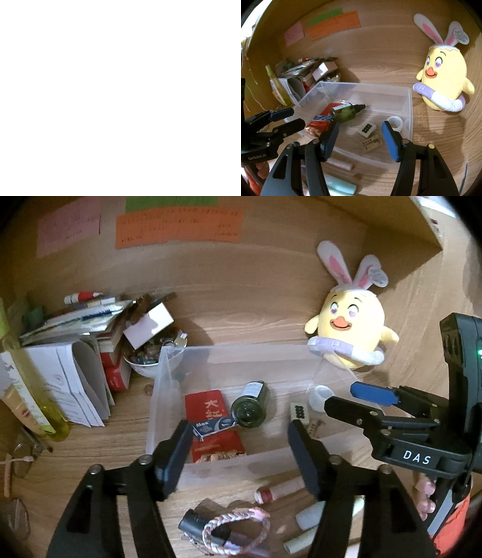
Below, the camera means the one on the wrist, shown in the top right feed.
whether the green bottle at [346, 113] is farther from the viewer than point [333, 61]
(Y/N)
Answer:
N
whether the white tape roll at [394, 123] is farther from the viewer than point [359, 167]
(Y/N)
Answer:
Y
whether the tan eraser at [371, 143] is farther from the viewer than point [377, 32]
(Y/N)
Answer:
N
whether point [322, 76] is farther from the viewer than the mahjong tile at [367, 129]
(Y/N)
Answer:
Y
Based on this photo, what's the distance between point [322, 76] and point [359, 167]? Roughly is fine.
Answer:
roughly 0.30 m
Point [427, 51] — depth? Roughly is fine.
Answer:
roughly 0.21 m
